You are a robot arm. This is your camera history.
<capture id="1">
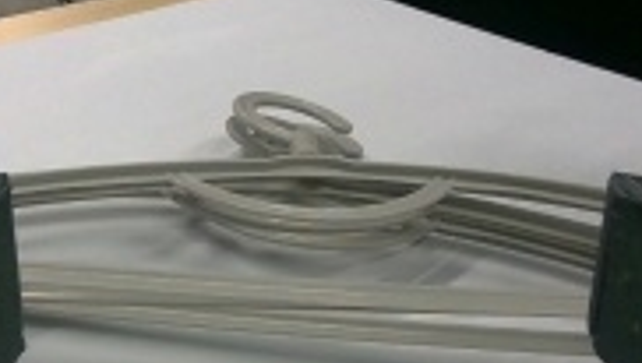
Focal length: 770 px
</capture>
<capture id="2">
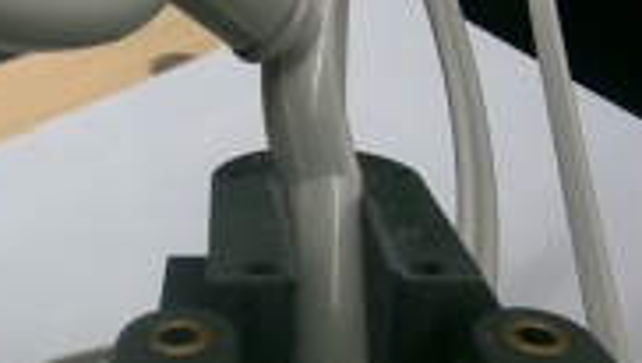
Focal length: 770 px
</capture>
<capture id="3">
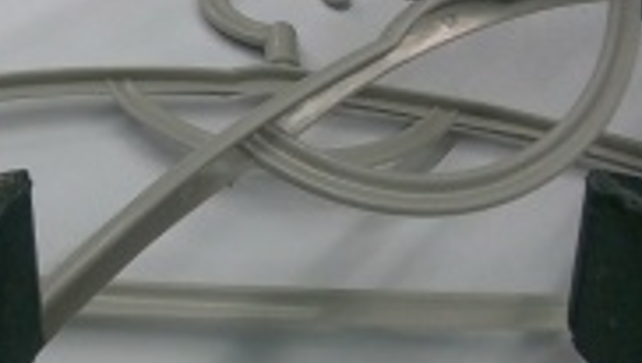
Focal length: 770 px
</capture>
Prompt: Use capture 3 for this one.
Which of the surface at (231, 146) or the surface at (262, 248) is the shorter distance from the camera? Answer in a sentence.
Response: From the camera's viewpoint, the closer of the surface at (231, 146) and the surface at (262, 248) is the surface at (231, 146).

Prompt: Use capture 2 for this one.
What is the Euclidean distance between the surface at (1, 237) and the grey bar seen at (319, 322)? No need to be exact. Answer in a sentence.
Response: The distance separating the surface at (1, 237) and the grey bar seen at (319, 322) is roughly 15 inches.

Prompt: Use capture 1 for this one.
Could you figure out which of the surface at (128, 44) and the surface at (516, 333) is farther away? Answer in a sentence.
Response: Of the two, the surface at (128, 44) and the surface at (516, 333), the farther is the surface at (128, 44).

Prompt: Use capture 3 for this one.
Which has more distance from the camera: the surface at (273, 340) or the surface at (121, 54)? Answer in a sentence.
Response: Comparing the surface at (121, 54) with the surface at (273, 340), the object at greater depth is the surface at (121, 54).

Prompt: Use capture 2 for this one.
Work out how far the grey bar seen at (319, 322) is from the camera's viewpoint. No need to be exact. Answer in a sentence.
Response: The estimated depth of the grey bar seen at (319, 322) from the camera is 3 inches.

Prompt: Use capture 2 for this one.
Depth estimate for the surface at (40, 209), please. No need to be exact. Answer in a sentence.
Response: The estimated depth of the surface at (40, 209) from the camera is 18 inches.

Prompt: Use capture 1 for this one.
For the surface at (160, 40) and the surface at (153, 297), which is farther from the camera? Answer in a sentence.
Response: Between the surface at (160, 40) and the surface at (153, 297), the one lying at greater depth is the surface at (160, 40).

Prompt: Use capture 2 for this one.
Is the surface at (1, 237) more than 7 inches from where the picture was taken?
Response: Yep.

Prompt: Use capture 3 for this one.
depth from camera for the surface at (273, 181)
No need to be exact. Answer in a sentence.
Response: The distance from the camera to the surface at (273, 181) is 10 inches.

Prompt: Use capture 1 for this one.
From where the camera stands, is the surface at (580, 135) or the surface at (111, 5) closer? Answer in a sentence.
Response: For the surface at (580, 135) versus the surface at (111, 5), closer to the camera is the surface at (580, 135).

